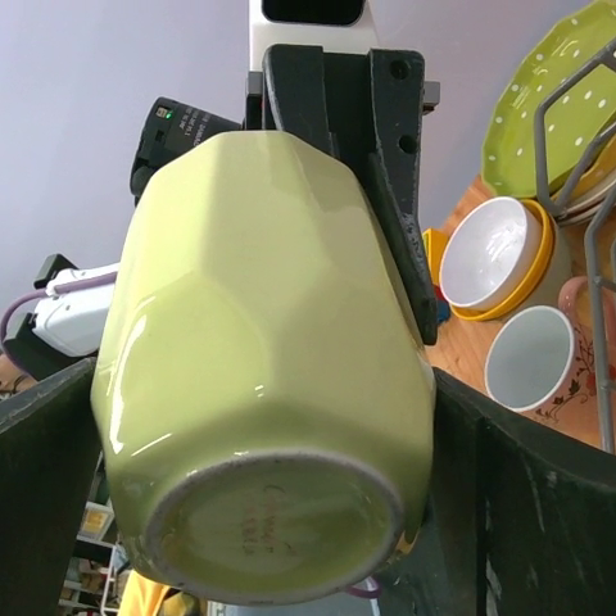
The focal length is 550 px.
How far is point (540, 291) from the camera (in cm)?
47.2
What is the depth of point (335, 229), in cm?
12.8
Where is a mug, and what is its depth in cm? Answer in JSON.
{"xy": [538, 365], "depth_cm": 40.6}
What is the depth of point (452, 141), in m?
0.77
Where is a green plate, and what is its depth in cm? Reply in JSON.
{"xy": [598, 99], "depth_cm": 47.8}
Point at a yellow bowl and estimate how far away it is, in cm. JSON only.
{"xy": [542, 257], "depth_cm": 46.1}
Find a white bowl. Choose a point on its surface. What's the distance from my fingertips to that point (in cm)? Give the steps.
Where the fingertips would meet: at (259, 371), depth ≈ 14.9 cm
White bowl: at (493, 244), depth ≈ 50.6 cm
Ahead = object depth - fingertip depth = 50.6 - 14.9 = 35.7 cm
Right of the fingertips ≈ 20.1 cm
Down from the fingertips ≈ -7.4 cm
Distance = √(ahead² + right² + down²) = √(35.7² + 20.1² + (-7.4)²) = 41.6 cm
